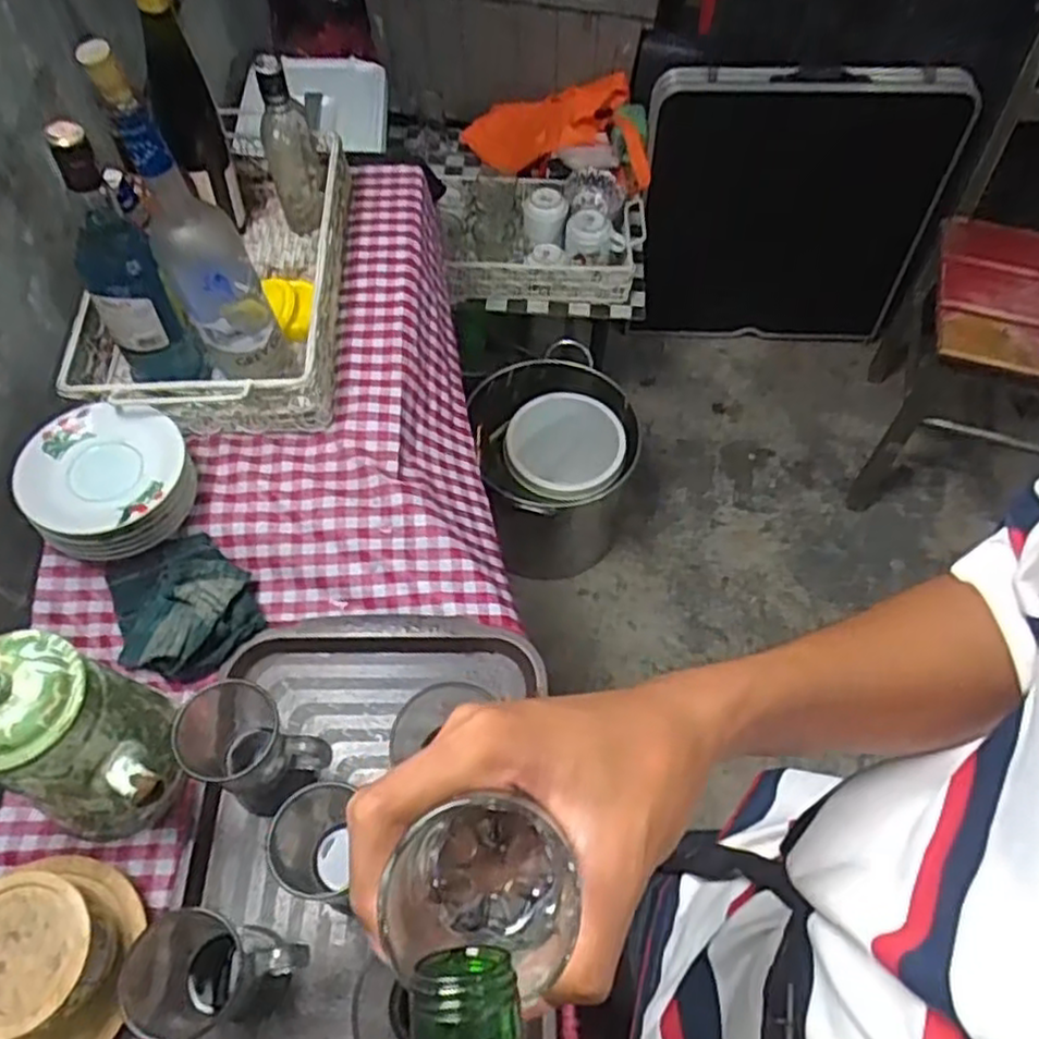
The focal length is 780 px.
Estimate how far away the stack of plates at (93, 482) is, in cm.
76.3
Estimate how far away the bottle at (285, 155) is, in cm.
93.8
